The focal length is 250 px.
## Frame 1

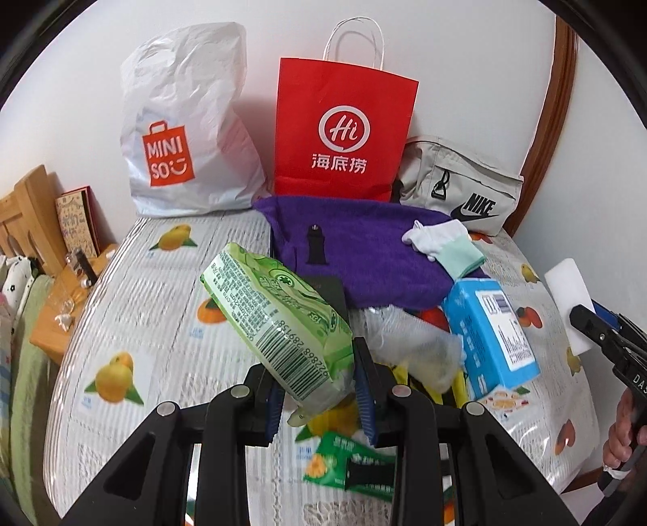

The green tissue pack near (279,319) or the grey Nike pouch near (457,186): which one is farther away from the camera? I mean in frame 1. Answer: Of the green tissue pack near (279,319) and the grey Nike pouch near (457,186), the more remote from the camera is the grey Nike pouch.
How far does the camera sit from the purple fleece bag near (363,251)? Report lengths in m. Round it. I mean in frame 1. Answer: Measured from the camera, the purple fleece bag near (363,251) is 0.38 metres away.
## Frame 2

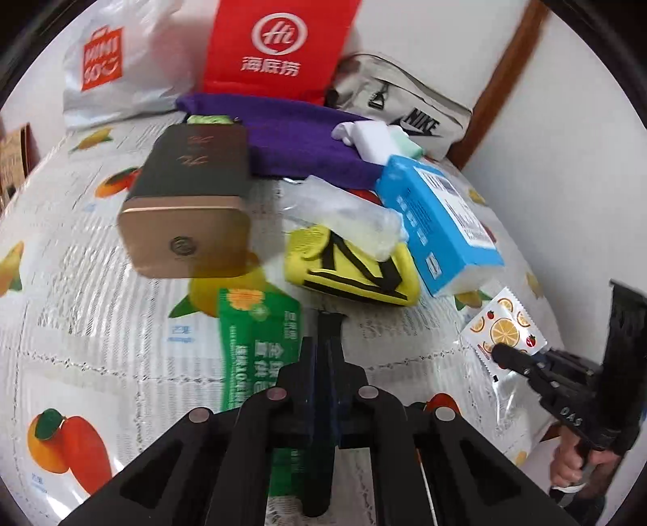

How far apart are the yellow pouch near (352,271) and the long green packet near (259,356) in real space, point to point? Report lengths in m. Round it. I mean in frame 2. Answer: Measured point to point, the yellow pouch near (352,271) and the long green packet near (259,356) are 0.09 metres apart.
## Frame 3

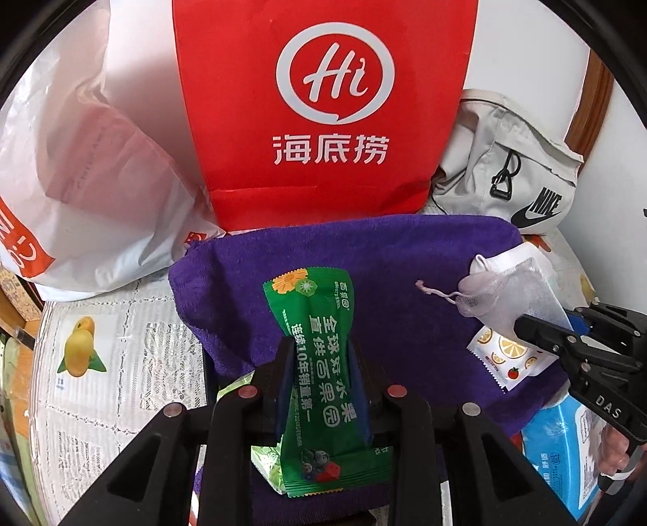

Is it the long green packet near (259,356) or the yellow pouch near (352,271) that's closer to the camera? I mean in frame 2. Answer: Between the long green packet near (259,356) and the yellow pouch near (352,271), the one more in the foreground is the long green packet.
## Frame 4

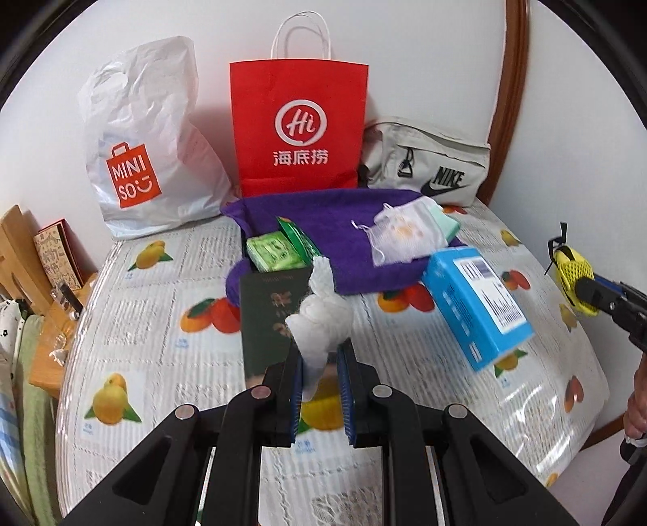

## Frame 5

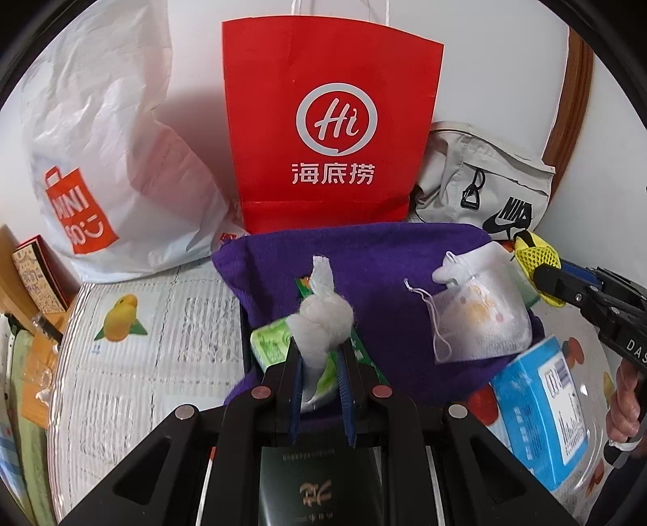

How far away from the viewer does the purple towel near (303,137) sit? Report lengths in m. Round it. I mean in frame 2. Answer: The depth of the purple towel near (303,137) is 0.32 metres.
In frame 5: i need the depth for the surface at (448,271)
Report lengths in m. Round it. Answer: The camera is separated from the surface at (448,271) by 0.26 metres.
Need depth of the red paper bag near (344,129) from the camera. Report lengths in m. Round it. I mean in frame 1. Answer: Measured from the camera, the red paper bag near (344,129) is 0.36 metres away.
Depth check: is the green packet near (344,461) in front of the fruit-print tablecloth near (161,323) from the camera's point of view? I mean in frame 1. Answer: yes
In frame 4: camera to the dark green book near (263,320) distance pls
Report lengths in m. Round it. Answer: The dark green book near (263,320) appears at a camera distance of 0.21 metres.
